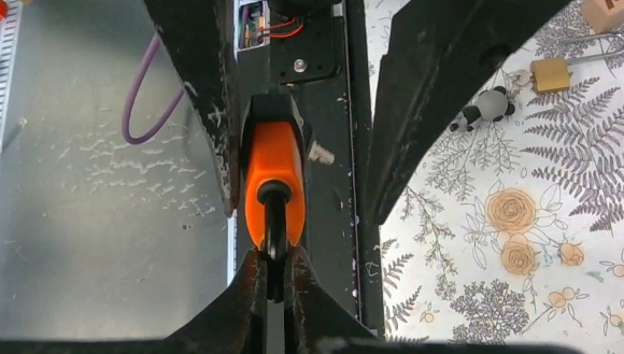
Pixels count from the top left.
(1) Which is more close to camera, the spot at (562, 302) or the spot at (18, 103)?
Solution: Should be the spot at (562, 302).
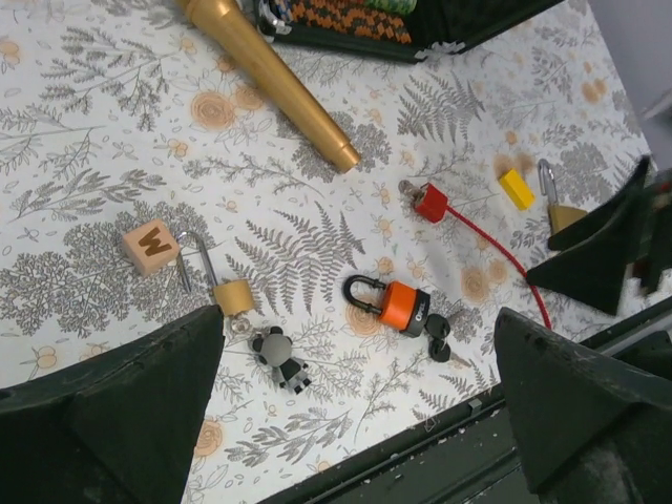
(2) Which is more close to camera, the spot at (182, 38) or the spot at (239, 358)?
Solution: Should be the spot at (239, 358).
